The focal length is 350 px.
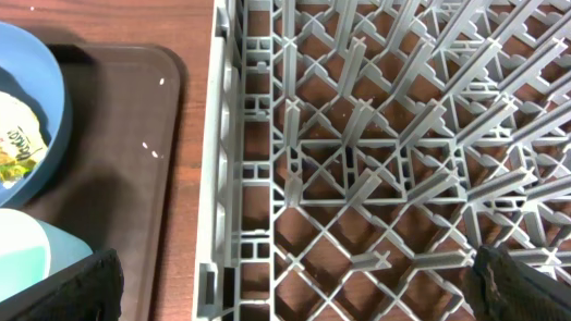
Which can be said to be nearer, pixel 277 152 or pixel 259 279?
pixel 259 279

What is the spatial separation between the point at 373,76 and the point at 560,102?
0.183 m

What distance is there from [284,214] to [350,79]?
131 mm

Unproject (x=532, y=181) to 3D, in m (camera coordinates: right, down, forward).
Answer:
(0.219, 0.018, 0.310)

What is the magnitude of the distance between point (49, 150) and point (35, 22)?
193 millimetres

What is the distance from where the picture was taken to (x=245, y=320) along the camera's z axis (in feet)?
0.913

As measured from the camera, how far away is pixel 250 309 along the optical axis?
0.281 m

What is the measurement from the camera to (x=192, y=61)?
365mm

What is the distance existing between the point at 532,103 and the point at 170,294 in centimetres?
36.8

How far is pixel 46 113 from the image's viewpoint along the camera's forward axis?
0.338 m

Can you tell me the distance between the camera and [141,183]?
32.3 cm

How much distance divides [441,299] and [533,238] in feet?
0.309

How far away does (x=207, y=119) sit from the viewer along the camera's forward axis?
9.26 inches

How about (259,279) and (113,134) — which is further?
(113,134)

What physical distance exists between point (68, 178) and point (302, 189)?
0.704 ft

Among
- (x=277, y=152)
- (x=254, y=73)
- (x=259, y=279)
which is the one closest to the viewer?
(x=259, y=279)

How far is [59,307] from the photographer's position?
0.232ft

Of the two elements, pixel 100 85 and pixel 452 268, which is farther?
pixel 100 85

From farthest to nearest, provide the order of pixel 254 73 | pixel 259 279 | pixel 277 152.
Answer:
pixel 254 73
pixel 277 152
pixel 259 279

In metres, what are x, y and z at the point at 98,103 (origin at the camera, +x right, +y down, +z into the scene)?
(-0.184, -0.056, 0.348)

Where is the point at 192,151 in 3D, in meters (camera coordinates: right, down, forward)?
(-0.087, -0.008, 0.334)

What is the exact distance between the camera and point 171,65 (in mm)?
354

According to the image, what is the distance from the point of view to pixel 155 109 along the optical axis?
34.7cm
